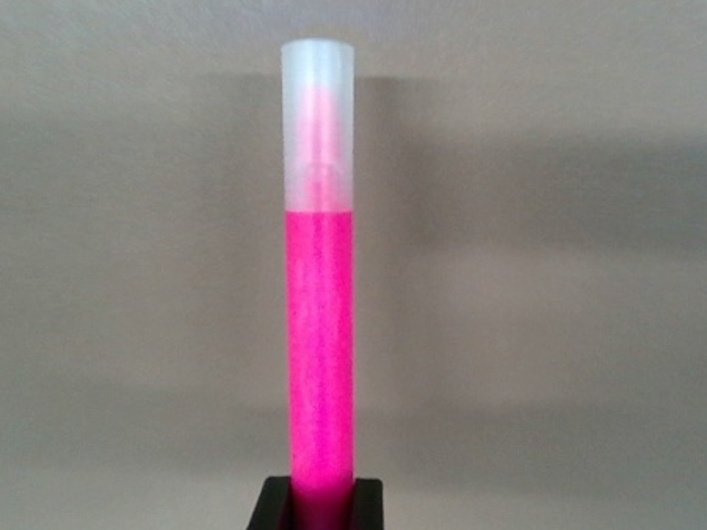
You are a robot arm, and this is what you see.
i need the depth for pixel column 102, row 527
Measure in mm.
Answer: Around 221 millimetres.
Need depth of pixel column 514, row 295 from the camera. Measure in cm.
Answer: That's 18.1 centimetres.
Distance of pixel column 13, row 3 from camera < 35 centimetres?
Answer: Yes
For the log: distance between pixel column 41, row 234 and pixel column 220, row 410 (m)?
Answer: I get 0.078 metres.
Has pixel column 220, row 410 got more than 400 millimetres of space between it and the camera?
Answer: No
